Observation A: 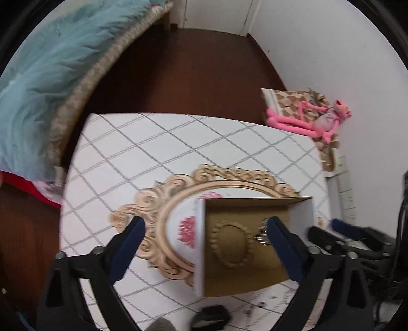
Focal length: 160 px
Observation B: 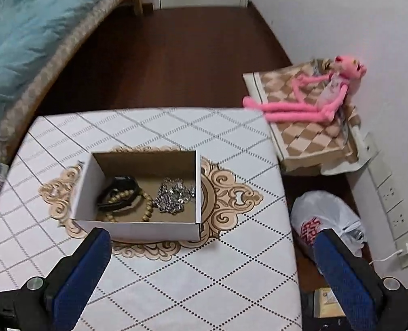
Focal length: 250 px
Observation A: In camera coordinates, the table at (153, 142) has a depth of 26.8 cm.
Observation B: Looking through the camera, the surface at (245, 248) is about 35.4 cm away.
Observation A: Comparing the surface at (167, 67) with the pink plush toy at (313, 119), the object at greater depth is the surface at (167, 67).
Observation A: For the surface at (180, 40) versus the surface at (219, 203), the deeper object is the surface at (180, 40).
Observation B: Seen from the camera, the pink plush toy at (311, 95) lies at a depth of 89.2 cm.
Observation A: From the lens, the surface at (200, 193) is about 24.9 cm away.
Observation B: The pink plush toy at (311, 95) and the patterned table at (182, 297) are 86.8 cm apart.
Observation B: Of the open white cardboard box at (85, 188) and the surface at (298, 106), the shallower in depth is the open white cardboard box at (85, 188).
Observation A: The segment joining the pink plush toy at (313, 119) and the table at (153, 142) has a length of 81.3 cm.
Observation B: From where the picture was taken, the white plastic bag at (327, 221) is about 66.1 cm away.
